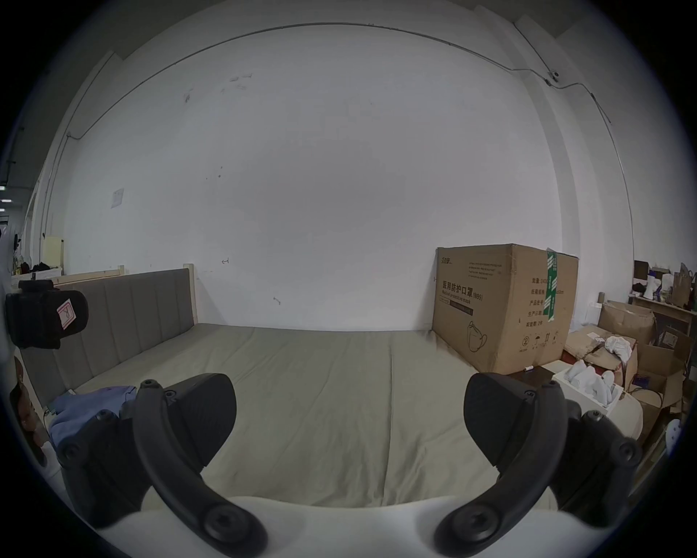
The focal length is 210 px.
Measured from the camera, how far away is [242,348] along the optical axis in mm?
829

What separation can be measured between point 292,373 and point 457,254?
91.3 cm

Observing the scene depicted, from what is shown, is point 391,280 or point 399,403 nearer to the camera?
point 399,403

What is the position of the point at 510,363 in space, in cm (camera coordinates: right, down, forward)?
(62.2, 32.2, 59.0)

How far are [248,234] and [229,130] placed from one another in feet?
2.60

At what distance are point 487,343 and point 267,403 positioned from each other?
0.79 meters

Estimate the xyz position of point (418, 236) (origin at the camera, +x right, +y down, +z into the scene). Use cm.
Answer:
(41.0, -25.1, 114.1)

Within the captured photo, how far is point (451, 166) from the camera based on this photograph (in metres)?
1.09

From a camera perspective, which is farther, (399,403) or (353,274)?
(353,274)

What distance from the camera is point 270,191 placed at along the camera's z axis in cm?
107.3

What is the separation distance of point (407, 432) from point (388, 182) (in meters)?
1.17

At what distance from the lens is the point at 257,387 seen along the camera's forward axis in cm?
56.1

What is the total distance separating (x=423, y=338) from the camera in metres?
1.03

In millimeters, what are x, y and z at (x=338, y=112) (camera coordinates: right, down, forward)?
(-63, -1067, 1037)

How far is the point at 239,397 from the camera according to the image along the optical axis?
498 millimetres

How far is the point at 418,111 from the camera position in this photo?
104.4cm

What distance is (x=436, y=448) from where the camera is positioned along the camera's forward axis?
337 millimetres

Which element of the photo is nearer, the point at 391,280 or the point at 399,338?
the point at 399,338

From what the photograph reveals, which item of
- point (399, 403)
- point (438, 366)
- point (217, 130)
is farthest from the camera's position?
point (217, 130)

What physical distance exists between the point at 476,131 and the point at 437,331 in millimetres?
1440

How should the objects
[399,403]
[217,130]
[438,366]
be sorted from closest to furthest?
[399,403] < [438,366] < [217,130]

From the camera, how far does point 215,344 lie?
0.83m

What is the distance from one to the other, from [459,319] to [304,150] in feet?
4.12
